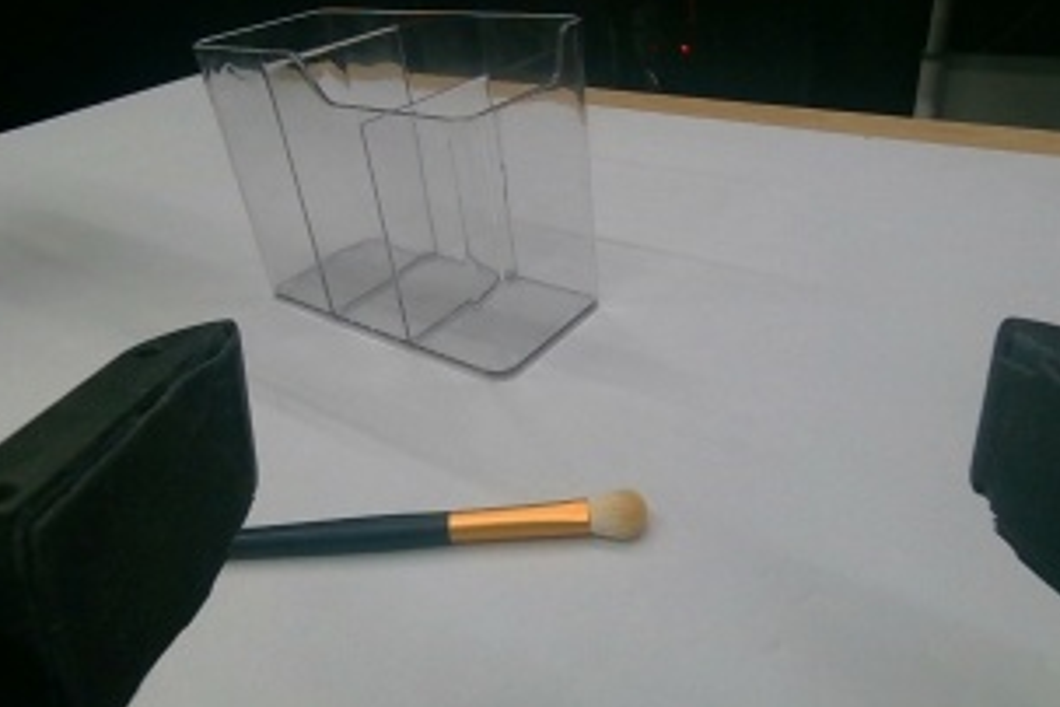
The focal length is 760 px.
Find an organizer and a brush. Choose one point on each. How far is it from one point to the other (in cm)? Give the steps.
Organizer: pixel (400, 113), depth ≈ 21.0 cm
Brush: pixel (606, 516), depth ≈ 18.2 cm
Offset in the image plane ≈ 11.7 cm
Depth offset = 21.0 - 18.2 = 2.8 cm
Distance = sqrt(offset in the image plane^2 + depth offset^2) = sqrt(11.7^2 + 2.8^2) = 12.0 cm
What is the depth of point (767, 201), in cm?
34.5
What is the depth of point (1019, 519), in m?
0.079
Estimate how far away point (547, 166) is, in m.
0.233
